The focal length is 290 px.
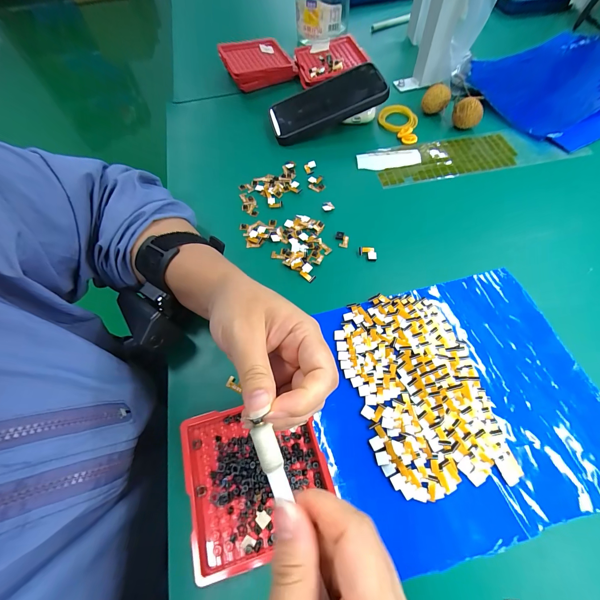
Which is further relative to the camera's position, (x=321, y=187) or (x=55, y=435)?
(x=321, y=187)

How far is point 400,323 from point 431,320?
28mm

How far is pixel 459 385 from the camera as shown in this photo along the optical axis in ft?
0.771

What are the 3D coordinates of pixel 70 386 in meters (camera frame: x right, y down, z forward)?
(-0.160, 0.060, 0.199)

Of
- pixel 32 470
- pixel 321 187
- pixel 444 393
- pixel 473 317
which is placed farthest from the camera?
pixel 321 187

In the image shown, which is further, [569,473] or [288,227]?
[288,227]

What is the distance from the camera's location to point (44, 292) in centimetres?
20.6

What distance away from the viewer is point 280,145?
0.399 meters

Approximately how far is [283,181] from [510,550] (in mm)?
388

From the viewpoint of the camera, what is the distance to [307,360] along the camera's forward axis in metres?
0.158

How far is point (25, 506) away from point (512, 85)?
0.723 meters

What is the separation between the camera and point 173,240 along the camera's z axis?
23.9 centimetres

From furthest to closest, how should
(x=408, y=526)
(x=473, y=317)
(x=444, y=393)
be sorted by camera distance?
(x=473, y=317), (x=444, y=393), (x=408, y=526)

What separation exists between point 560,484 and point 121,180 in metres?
0.419

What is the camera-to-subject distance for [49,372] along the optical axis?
189 mm

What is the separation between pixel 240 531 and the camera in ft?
0.642

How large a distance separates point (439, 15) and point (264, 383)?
1.643ft

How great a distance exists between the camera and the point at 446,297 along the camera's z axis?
0.280 meters

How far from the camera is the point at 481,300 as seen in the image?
0.901ft

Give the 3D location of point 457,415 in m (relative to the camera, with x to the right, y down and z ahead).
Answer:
(0.124, 0.091, 0.225)

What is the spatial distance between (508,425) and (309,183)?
318 millimetres

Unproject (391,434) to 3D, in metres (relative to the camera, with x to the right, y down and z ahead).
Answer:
(0.071, 0.103, 0.221)

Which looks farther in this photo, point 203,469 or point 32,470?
point 203,469
